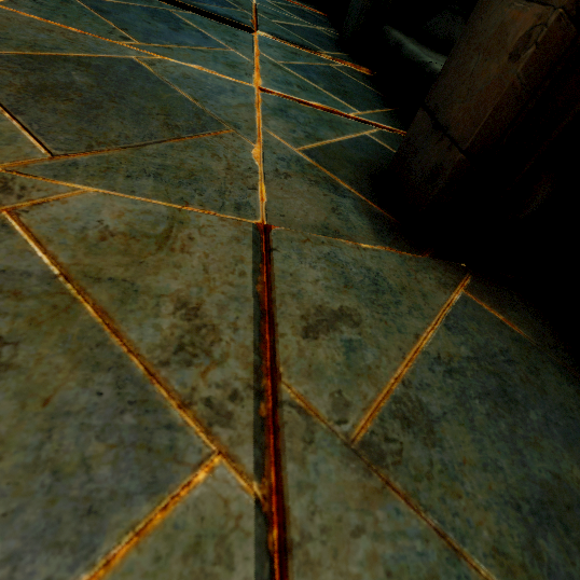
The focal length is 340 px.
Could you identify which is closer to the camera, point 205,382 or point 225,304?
point 205,382

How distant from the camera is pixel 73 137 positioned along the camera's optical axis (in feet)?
3.11

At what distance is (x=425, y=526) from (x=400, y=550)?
0.06 m

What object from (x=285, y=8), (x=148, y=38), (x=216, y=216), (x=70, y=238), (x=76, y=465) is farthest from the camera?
(x=285, y=8)

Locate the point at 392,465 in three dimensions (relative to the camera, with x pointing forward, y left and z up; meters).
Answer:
(0.58, -0.17, -0.29)

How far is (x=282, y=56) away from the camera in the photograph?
2201mm

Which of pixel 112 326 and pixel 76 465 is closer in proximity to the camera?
pixel 76 465

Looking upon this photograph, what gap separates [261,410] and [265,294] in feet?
0.88

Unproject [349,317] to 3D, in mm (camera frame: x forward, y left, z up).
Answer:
(783, -136, -62)

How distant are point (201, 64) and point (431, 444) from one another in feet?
6.13

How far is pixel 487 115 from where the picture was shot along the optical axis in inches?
35.0

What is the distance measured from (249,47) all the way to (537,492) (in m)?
2.51

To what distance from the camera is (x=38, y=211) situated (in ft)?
2.34

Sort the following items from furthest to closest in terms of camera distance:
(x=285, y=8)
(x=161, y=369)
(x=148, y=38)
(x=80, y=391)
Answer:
1. (x=285, y=8)
2. (x=148, y=38)
3. (x=161, y=369)
4. (x=80, y=391)

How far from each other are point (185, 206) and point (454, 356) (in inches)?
29.8

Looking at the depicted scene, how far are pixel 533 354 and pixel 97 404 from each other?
0.99 metres

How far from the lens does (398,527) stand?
0.52 metres

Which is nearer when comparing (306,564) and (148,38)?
(306,564)

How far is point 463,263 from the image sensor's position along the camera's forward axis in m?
1.10

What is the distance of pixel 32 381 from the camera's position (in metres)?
0.50

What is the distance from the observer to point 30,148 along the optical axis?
0.86 meters

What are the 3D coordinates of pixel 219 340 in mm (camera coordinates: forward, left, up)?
(638, 130, -92)

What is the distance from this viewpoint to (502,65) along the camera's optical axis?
0.86 meters
